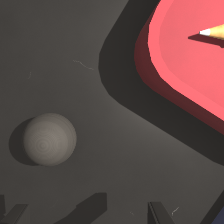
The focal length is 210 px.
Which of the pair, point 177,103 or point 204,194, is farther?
point 204,194

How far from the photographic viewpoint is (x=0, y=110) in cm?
16.9

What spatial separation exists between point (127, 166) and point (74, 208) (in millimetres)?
60

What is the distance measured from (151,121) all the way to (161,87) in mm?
42

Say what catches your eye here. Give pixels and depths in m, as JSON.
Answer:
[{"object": "ball", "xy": [49, 139], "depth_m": 0.135}]

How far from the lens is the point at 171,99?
0.165 metres

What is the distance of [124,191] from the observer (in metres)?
0.182

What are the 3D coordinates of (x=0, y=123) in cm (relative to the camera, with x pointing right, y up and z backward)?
(-9.4, -1.0, -17.0)

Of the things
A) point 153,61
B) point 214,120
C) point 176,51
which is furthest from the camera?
point 176,51

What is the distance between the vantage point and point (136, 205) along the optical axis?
0.184 metres

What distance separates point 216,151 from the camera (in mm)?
184

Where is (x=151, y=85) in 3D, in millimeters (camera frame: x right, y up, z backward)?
(31, 21, -162)

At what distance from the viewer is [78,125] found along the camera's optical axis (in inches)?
6.87

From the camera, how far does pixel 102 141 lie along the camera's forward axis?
0.177m

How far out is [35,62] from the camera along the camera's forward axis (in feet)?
0.549

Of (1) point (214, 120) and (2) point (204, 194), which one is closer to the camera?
(1) point (214, 120)

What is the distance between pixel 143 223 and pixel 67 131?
0.114m

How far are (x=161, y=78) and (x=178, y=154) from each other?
0.281 feet
